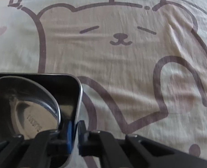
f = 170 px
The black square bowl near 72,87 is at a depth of 7 inches.
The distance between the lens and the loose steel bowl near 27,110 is 7 inches.
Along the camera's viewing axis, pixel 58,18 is 12 inches out.
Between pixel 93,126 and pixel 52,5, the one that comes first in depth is pixel 93,126.
